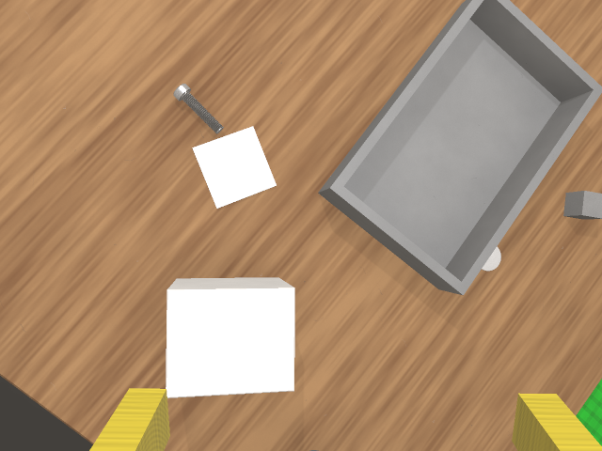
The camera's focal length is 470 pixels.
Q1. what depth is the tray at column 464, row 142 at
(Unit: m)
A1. Looks like 0.387 m.

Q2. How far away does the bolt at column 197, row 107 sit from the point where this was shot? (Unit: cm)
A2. Somewhere near 34.1 cm.

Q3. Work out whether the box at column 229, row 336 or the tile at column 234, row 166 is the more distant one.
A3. I'd go with the tile.

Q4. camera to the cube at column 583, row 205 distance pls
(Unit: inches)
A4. The camera is 15.2 in from the cube at column 583, row 205.

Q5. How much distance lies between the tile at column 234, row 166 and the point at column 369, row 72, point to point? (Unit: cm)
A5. That's roughly 13.3 cm.

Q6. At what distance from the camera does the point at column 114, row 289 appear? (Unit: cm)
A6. That's 33.7 cm.

